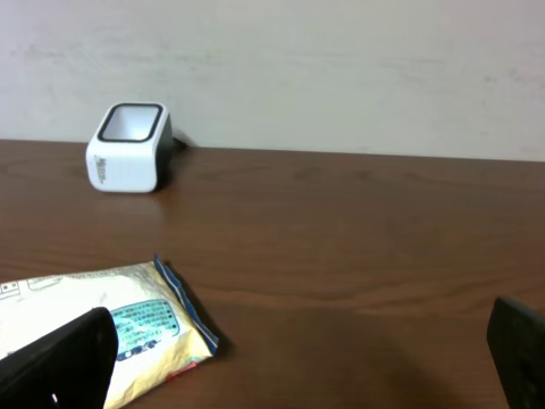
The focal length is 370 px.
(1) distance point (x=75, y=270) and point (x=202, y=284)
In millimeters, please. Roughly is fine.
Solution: ~125 mm
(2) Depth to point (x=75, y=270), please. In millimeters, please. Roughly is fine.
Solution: ~364 mm
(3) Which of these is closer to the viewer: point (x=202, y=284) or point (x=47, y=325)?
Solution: point (x=47, y=325)
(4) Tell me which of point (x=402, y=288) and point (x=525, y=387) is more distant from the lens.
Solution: point (x=402, y=288)
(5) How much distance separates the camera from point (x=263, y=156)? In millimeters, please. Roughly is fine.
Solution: ~593 mm
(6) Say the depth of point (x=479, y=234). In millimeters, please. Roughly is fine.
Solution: ~414 mm
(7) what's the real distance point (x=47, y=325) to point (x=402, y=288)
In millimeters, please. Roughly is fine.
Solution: ~288 mm
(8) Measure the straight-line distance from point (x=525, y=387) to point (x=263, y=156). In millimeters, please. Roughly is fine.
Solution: ~532 mm
